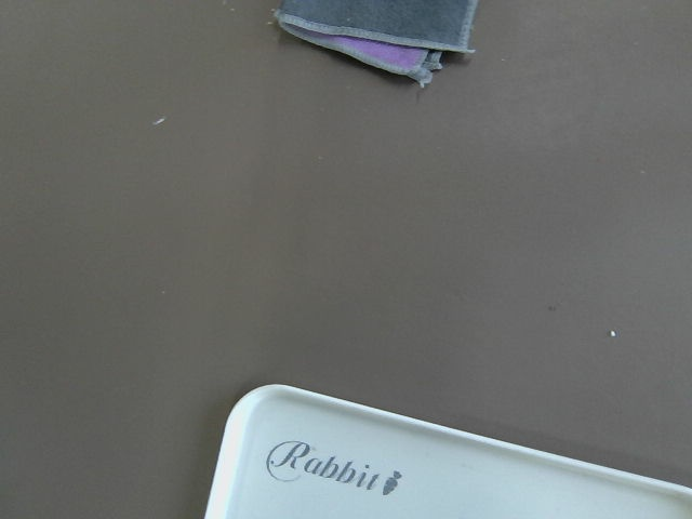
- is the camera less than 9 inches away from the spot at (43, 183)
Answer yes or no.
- no
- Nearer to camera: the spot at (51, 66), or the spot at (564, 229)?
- the spot at (564, 229)
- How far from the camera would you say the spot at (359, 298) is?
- about 13 inches
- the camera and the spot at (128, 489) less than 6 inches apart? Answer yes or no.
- no
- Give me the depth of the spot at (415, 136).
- about 13 inches
